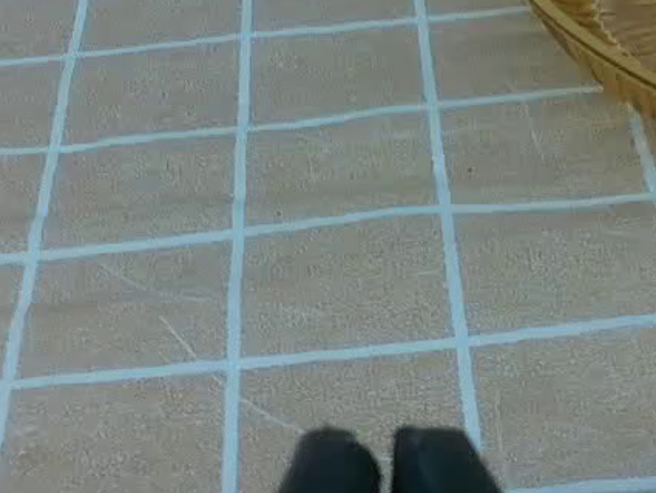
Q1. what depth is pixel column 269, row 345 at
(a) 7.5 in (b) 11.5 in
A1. (b)

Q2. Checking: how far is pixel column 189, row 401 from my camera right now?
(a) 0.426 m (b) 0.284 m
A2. (b)

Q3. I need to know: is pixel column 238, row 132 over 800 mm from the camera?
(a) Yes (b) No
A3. (b)

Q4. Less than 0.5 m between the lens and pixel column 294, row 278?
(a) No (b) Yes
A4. (b)

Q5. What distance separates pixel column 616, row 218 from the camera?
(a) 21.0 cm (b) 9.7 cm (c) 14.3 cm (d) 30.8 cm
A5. (d)

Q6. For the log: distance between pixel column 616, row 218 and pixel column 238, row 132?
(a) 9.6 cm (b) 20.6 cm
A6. (a)

